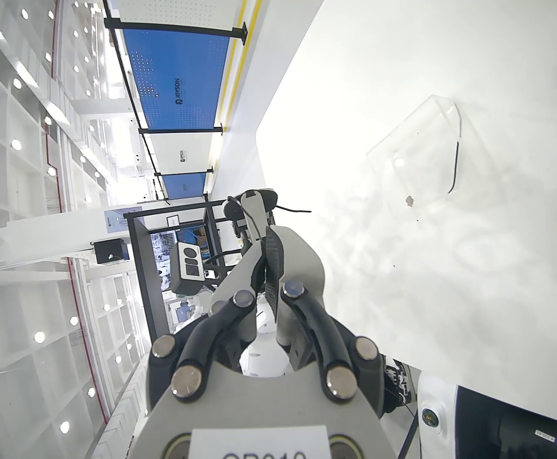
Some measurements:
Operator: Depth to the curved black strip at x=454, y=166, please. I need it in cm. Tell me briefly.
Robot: 21 cm, roughly.
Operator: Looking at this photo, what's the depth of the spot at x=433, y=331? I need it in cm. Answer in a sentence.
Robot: The camera is 26 cm from the spot at x=433, y=331.
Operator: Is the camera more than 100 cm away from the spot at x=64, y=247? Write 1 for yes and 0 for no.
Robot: 1
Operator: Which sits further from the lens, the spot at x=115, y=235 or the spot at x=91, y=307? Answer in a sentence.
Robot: The more distant is the spot at x=91, y=307.
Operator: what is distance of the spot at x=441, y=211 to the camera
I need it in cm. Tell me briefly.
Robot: 23 cm or so.
